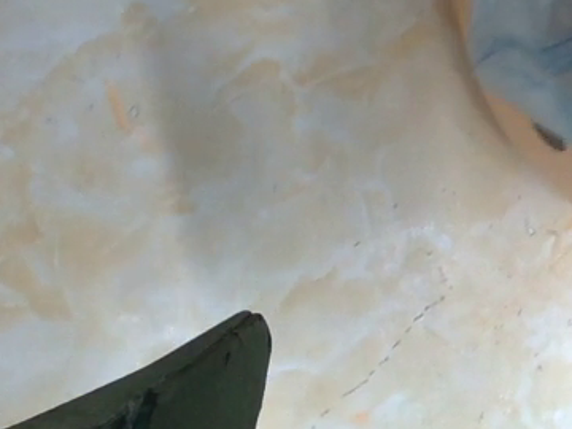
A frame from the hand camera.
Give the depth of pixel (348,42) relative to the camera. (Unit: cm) Maybe 21.6 cm.
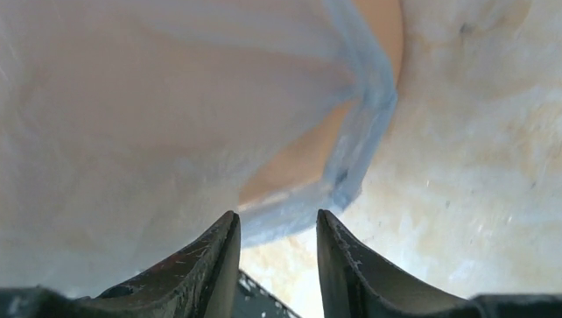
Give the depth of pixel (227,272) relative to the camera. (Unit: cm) Maybe 11.0 cm.
